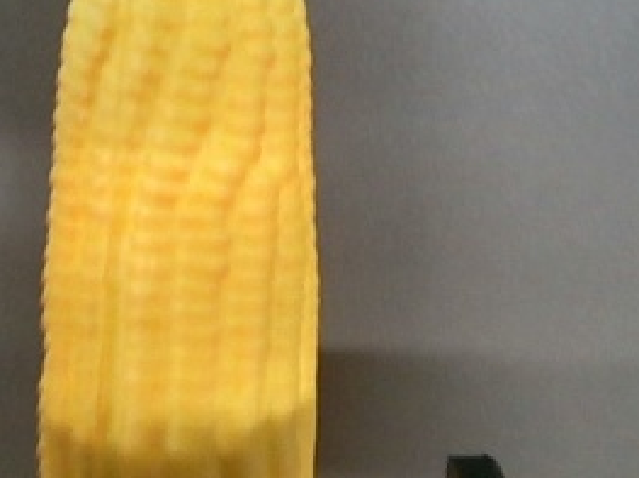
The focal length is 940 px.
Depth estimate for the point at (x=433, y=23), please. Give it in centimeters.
17.1 centimeters
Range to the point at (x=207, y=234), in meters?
0.144 meters
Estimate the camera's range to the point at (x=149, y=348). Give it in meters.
0.146 meters
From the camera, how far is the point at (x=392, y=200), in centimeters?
18.1 centimeters
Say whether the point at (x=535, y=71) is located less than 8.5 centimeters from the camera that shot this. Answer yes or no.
no
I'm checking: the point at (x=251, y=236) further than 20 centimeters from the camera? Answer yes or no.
no
